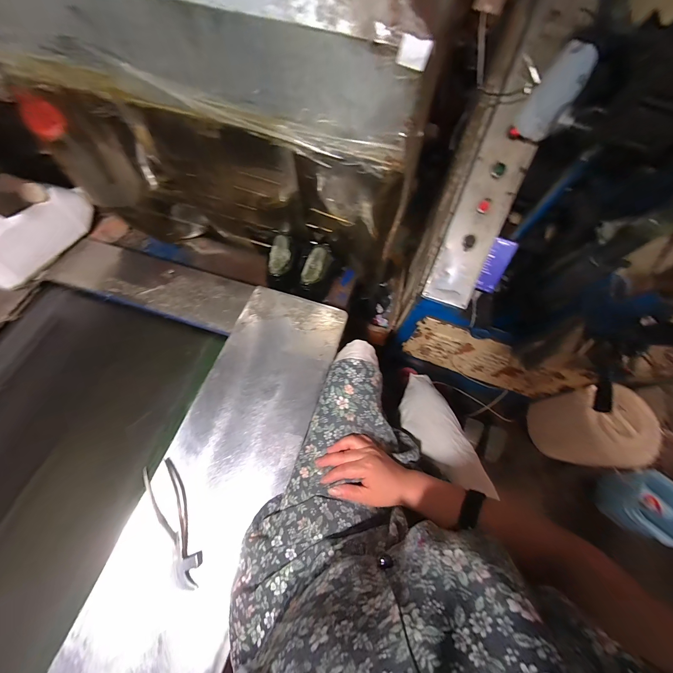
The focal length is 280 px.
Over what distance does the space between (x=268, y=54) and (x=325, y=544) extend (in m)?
0.655

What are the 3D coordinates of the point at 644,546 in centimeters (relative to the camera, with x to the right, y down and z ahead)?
(126.1, 86.1, 116.5)

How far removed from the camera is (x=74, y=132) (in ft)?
1.825

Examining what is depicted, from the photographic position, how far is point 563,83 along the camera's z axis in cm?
59.3

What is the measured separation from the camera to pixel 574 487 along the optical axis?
49.35 inches

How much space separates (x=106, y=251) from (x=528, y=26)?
1.157m

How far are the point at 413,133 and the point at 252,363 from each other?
0.473 meters

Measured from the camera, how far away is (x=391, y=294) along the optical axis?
3.830 ft

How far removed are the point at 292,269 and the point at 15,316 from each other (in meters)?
0.619

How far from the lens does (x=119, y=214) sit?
766 mm

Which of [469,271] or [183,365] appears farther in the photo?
[469,271]

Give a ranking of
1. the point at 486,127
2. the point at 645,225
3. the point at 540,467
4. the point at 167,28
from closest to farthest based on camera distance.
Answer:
the point at 167,28, the point at 645,225, the point at 486,127, the point at 540,467

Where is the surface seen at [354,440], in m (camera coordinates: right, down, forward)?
(0.030, 0.174, 0.478)

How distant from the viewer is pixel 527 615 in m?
0.196

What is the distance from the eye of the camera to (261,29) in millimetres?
336

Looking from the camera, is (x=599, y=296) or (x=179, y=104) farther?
(x=599, y=296)

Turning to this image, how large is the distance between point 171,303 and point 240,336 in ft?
0.630

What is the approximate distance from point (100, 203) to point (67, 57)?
1.094 feet

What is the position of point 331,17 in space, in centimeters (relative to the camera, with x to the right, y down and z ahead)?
(-0.5, -35.0, 31.2)

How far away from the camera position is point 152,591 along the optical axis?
1.393 feet

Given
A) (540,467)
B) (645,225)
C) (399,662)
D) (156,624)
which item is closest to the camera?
(399,662)

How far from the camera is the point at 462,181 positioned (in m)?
0.768

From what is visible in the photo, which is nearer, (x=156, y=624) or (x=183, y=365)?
(x=156, y=624)
